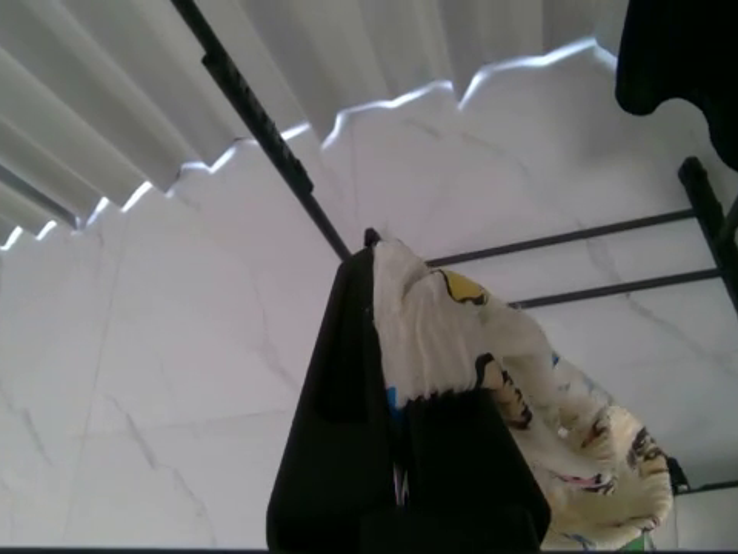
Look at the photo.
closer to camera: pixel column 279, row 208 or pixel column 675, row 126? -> That's pixel column 675, row 126.
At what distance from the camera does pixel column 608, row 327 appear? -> I'd estimate 1.04 meters.
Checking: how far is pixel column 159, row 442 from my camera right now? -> The depth is 1.20 meters.
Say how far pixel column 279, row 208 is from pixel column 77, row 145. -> The distance is about 0.63 meters.
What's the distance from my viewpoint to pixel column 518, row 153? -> Pixel column 518, row 153 sits about 1.28 meters away.
